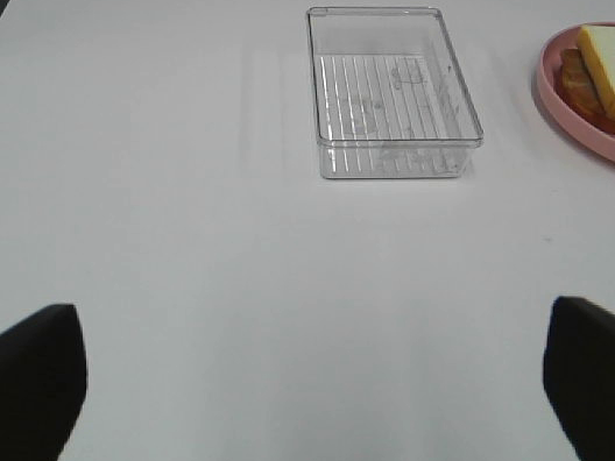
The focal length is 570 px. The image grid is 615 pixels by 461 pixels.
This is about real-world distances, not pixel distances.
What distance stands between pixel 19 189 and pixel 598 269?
0.449 m

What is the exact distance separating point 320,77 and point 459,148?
0.171 metres

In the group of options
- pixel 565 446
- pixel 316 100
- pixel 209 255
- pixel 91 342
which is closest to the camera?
pixel 565 446

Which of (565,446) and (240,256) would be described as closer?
(565,446)

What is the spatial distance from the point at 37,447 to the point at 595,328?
101mm

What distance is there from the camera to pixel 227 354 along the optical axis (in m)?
0.382

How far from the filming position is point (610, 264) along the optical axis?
43.5 cm

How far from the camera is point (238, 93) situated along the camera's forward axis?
53.7 centimetres

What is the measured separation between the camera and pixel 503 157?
1.640 ft

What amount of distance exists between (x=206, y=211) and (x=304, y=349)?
138 mm

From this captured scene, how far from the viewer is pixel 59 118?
1.668 ft

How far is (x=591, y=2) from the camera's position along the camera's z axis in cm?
65.2

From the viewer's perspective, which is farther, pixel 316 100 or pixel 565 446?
pixel 316 100

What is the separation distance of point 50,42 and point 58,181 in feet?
0.631

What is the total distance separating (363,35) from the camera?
1.867 feet

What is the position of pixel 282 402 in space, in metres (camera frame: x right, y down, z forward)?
(-0.015, 0.106, 0.365)

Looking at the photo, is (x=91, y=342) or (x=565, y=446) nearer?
(x=565, y=446)

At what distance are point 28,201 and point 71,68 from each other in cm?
16.7

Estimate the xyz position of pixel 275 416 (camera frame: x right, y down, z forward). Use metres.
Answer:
(-0.019, 0.112, 0.360)

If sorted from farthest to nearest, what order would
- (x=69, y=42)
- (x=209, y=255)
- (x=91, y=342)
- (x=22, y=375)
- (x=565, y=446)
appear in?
(x=69, y=42) → (x=209, y=255) → (x=91, y=342) → (x=565, y=446) → (x=22, y=375)

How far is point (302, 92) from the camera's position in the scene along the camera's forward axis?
0.542 meters

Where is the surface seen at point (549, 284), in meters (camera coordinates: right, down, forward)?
(0.176, 0.039, 0.423)

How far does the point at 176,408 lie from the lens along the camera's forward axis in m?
0.362
